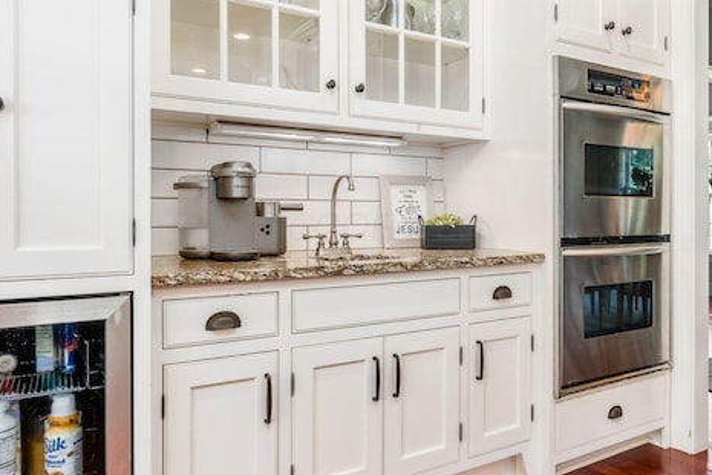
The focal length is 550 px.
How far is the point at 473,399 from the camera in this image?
205 centimetres

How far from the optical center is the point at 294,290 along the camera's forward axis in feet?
5.56

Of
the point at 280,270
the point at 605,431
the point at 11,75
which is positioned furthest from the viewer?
the point at 605,431

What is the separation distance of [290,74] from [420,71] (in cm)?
58

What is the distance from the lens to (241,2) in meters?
1.94

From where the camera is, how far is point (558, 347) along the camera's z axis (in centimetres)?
216

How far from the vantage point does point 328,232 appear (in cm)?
242

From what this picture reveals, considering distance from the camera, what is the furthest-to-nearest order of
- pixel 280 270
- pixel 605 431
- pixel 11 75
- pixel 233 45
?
pixel 605 431 → pixel 233 45 → pixel 280 270 → pixel 11 75

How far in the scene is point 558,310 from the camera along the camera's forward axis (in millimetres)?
2161

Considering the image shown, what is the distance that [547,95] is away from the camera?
210 cm

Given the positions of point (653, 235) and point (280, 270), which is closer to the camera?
point (280, 270)

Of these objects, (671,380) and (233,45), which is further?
(671,380)

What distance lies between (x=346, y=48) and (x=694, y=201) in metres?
1.69

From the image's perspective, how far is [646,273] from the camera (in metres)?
2.40

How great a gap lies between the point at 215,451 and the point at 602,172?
70.6 inches

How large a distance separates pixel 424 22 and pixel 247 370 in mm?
1584

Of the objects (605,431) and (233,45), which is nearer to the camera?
(233,45)

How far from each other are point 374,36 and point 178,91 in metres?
0.80

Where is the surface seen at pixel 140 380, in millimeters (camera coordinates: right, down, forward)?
(-548, 364, 1451)

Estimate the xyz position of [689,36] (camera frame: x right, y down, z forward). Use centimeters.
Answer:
(152, -91, 242)

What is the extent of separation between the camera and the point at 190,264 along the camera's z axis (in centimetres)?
179

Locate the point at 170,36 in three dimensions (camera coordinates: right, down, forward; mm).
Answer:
(-611, -668, 1855)

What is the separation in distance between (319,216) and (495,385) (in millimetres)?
996
